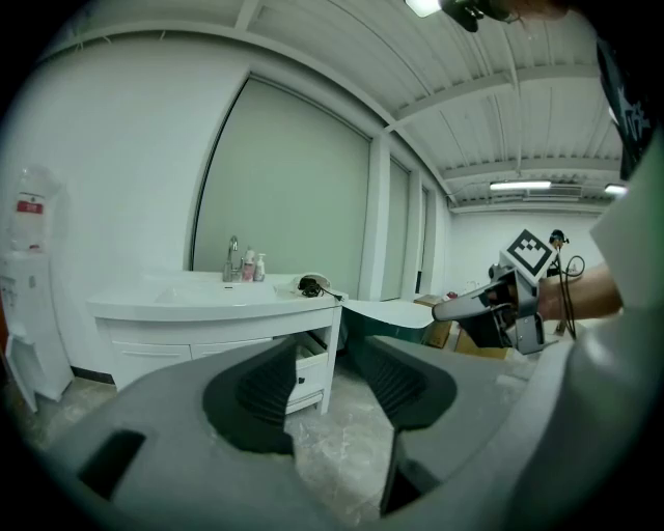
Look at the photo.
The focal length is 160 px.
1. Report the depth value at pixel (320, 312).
approximately 67.4 centimetres
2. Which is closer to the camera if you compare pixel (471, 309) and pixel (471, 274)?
pixel (471, 309)
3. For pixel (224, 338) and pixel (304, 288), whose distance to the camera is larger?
pixel (304, 288)
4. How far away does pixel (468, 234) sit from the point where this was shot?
approximately 312.9 centimetres
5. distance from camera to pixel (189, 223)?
approximately 72.3 centimetres
